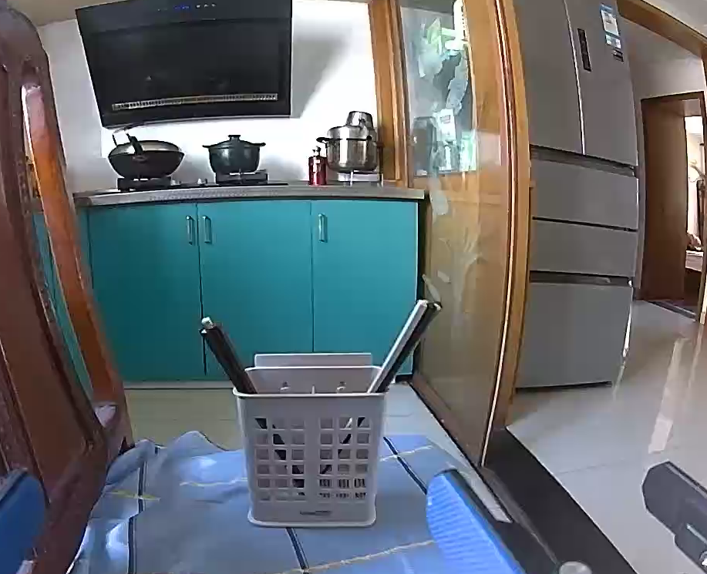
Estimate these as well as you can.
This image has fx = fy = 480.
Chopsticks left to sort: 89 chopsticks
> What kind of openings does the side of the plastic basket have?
Its side has a grid of small, mostly square openings.
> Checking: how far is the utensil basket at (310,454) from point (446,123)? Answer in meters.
About 1.46 m.
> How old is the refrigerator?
I can't tell the refrigerator's age from the photo.
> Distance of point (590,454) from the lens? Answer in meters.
About 1.44 m.
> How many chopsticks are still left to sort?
There are 89 chopsticks left to sort.
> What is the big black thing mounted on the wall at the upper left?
A range hood.
